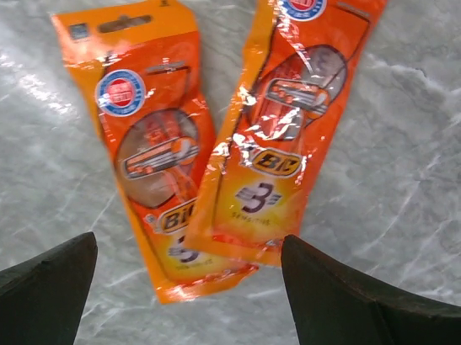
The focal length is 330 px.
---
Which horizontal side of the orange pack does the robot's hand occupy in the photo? Left
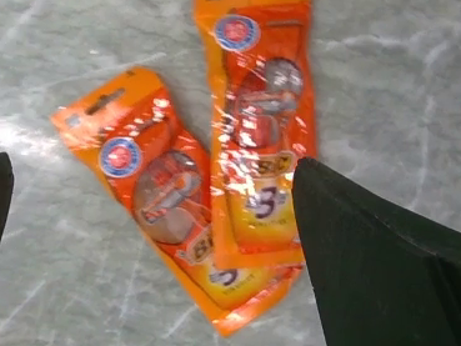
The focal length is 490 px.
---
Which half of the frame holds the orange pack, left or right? Left
